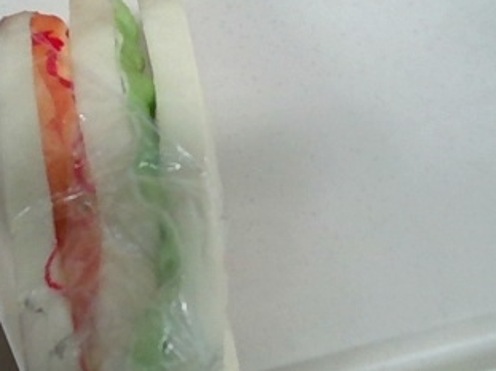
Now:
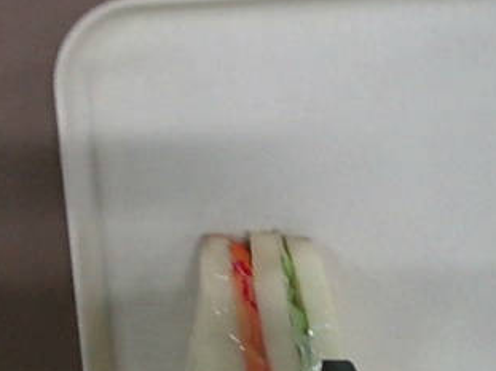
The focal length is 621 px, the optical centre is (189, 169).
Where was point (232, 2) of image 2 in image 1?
out of view
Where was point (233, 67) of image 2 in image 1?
out of view
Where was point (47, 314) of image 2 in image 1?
out of view
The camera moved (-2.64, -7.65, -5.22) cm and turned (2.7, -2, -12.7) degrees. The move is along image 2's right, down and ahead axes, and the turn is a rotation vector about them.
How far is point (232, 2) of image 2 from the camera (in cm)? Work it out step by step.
In image 1: out of view, so can't triangulate
Depth ≈ 24.3 cm
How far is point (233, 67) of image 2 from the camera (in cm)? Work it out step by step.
In image 1: out of view, so can't triangulate
Depth ≈ 24.7 cm
